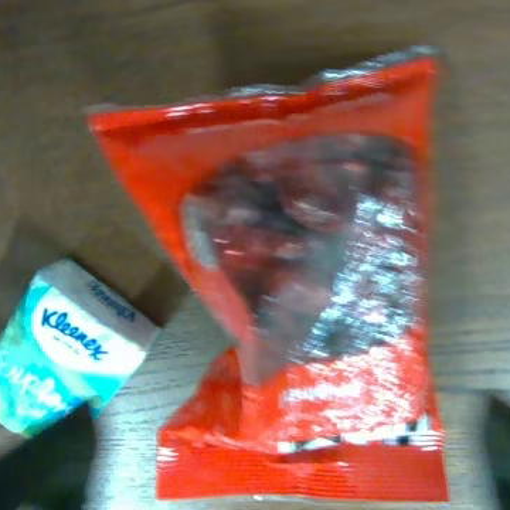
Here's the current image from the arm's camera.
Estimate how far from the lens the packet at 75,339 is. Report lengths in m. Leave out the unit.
0.180

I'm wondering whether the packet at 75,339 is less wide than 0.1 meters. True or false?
true

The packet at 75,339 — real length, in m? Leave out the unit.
0.073

